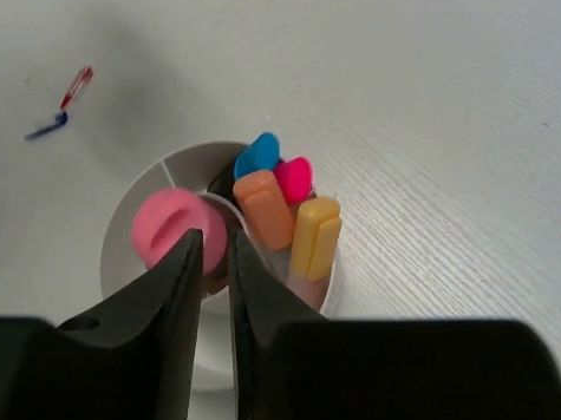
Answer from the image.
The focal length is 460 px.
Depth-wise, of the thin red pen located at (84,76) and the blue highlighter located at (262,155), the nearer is the blue highlighter.
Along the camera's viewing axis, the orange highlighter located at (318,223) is 23 cm out.
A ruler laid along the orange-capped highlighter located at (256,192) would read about 4 cm.
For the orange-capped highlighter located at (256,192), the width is 2 cm.
